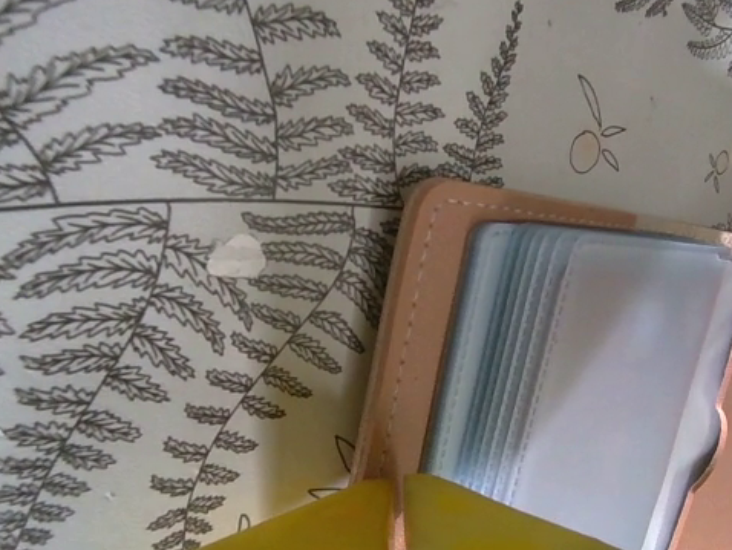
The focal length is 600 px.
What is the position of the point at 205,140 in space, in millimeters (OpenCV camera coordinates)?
(-19, -16, 70)

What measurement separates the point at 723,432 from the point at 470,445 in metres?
0.087

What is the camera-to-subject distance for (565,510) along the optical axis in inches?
4.37

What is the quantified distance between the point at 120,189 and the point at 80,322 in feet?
0.051

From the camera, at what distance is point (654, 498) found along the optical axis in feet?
0.425

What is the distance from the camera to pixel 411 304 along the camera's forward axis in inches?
3.41

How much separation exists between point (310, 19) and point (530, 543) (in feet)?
0.223

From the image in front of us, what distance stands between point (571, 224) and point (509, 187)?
0.049 ft

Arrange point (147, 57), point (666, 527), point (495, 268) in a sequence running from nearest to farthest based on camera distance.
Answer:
point (147, 57), point (495, 268), point (666, 527)

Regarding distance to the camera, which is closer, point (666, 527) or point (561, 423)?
point (561, 423)

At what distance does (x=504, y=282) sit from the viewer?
91mm

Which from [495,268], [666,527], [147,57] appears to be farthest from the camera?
[666,527]

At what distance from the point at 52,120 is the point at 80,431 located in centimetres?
3.5

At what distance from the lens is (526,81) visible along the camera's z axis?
0.096 meters

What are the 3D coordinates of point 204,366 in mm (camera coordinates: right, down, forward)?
(-21, 12, 77)

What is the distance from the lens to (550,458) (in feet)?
0.341

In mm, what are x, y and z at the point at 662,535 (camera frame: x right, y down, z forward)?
(74, 65, 143)

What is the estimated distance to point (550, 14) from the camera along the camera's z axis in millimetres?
95

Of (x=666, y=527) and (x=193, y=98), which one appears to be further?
(x=666, y=527)

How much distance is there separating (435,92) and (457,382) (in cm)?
4.4

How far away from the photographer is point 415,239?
0.277 feet

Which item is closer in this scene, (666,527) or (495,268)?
(495,268)

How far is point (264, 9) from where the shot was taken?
70 millimetres
